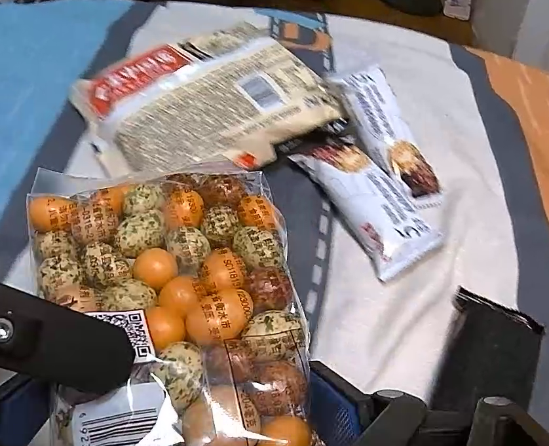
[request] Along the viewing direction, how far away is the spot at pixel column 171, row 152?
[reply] I'd estimate 27.9 cm.
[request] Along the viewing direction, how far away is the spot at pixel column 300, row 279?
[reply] I'd estimate 25.5 cm.
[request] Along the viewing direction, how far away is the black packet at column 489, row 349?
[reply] I'd estimate 22.0 cm.
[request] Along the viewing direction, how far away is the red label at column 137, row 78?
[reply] I'd estimate 31.3 cm.
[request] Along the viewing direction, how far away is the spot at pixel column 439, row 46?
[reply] I'd estimate 45.4 cm.
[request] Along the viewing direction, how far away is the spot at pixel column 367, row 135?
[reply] I'd estimate 29.5 cm.
